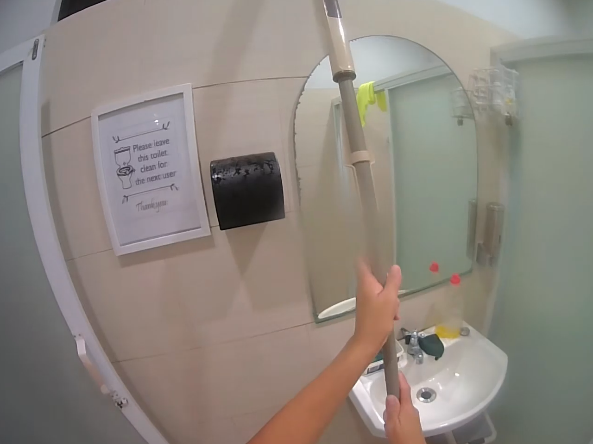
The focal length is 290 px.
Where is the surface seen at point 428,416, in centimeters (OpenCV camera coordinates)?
(39.0, 60.1, 65.8)

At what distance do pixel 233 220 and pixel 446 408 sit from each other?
815 millimetres

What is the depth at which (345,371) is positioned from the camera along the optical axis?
325 millimetres

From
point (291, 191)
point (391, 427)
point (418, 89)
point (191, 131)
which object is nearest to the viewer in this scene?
point (391, 427)

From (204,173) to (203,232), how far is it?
12.4cm

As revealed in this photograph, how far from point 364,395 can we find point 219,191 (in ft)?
2.010

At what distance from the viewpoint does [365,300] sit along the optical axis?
353mm

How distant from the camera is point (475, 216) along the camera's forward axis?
0.805 m

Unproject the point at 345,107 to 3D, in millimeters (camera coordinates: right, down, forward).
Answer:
(68, -169, 394)

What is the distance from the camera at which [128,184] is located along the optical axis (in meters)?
0.533

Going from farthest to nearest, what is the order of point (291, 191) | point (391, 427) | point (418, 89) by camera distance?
point (418, 89) > point (291, 191) > point (391, 427)

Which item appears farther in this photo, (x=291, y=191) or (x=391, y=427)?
(x=291, y=191)

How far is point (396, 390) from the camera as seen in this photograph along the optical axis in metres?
0.367

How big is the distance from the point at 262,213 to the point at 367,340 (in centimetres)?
27.8

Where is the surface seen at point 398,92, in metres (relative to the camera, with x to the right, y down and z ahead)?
(0.489, -0.662, 1.269)

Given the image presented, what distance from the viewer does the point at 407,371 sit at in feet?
2.455

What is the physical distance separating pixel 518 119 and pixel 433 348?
79.5 centimetres

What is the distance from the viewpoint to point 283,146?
60.4 cm

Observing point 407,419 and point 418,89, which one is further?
point 418,89

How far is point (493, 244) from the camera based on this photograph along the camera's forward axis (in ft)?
2.565

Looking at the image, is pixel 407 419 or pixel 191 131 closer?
pixel 407 419

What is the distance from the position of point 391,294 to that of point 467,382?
0.639 metres

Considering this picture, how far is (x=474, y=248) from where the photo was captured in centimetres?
82.6
